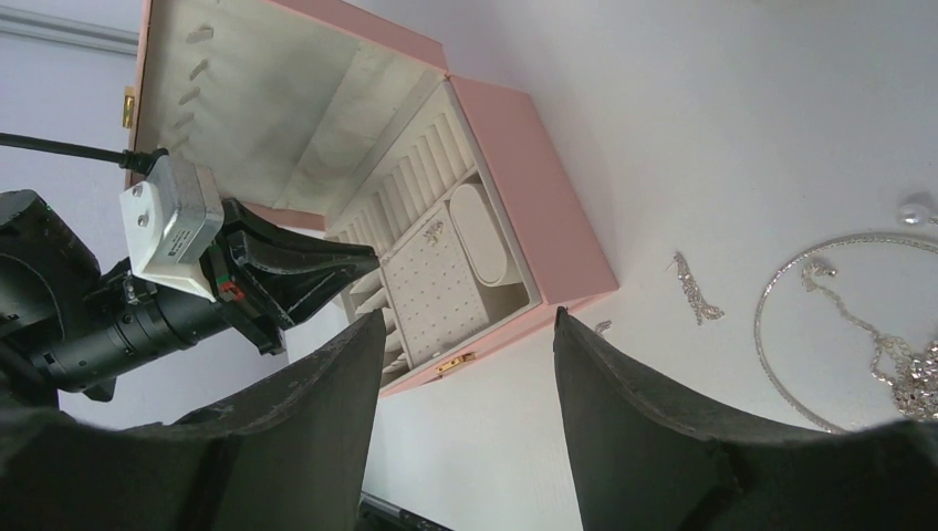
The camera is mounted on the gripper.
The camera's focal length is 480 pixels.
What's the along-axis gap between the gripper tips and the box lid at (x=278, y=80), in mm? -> 210 mm
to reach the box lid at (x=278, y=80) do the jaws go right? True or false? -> false
